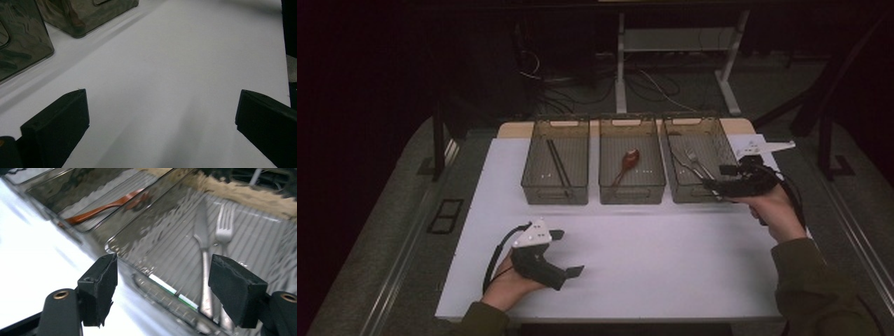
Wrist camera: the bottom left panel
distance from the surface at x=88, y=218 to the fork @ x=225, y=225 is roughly 24.1 cm
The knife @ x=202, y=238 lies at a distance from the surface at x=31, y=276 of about 26.6 cm.
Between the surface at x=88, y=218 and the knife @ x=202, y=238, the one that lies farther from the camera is the surface at x=88, y=218.
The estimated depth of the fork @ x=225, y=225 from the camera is 24.8 cm.
